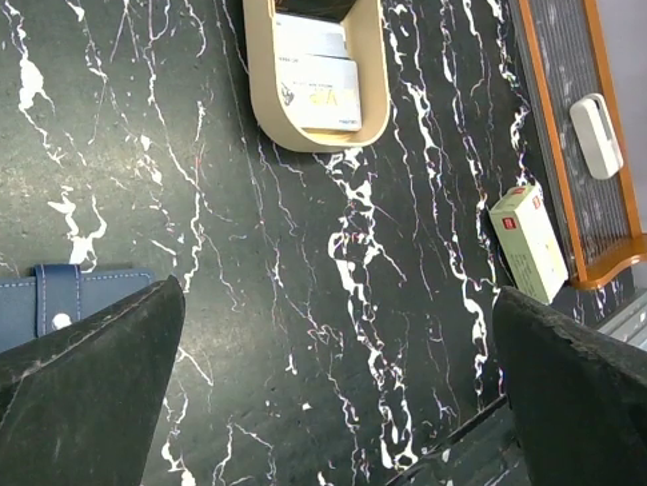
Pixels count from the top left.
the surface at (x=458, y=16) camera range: 52.4 centimetres
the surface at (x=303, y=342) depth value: 39.3 centimetres
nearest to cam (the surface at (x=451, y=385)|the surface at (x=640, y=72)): the surface at (x=451, y=385)
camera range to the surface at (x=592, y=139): 63.0 centimetres
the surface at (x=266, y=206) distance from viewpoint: 37.7 centimetres
